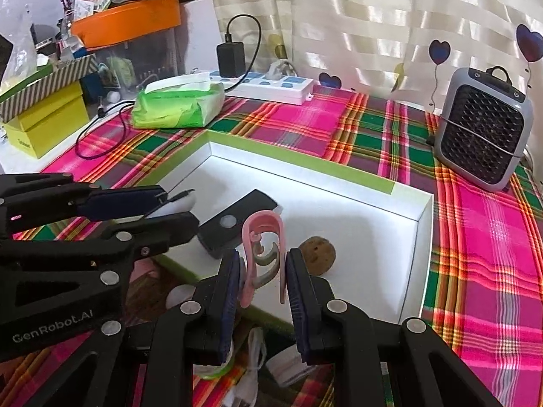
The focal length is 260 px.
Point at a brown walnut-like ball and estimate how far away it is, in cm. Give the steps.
Pixel: (319, 252)
Edge pixels: (311, 236), (326, 271)
Size in pixels = sqrt((326 - 311)^2 + (271 - 236)^2) = 38 px
Actual size ≈ 2.7 cm
Depth = focal length * actual size / size in pixels = 260 * 2.7 / 38 = 18.5 cm
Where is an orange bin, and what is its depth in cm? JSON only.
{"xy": [125, 20], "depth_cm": 38.3}
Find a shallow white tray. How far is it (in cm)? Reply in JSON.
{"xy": [426, 229], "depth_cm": 18.0}
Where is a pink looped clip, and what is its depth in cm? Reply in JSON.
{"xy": [264, 250], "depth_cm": 13.5}
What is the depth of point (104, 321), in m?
0.07
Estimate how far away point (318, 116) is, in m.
0.38
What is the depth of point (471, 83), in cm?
20.2
